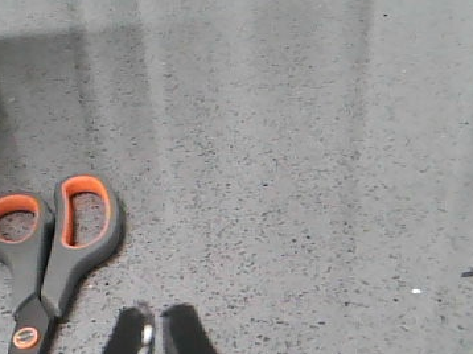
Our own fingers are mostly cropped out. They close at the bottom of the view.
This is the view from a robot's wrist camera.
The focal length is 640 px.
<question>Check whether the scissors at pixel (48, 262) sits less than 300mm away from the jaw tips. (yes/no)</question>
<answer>yes</answer>
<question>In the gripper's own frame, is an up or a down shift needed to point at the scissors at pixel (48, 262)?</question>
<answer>down</answer>
